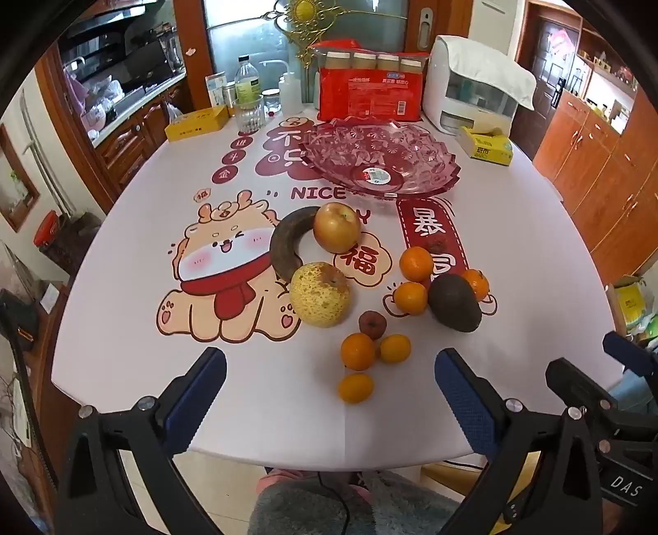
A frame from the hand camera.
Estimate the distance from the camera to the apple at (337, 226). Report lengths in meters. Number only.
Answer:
0.302
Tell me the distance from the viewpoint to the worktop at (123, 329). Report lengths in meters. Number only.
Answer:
0.278
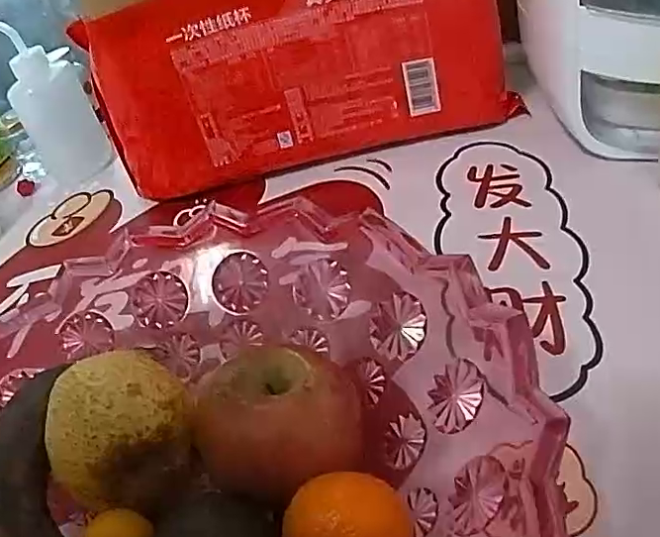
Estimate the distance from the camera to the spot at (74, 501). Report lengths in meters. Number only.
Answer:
0.221
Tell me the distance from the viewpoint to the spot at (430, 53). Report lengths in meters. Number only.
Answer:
0.393
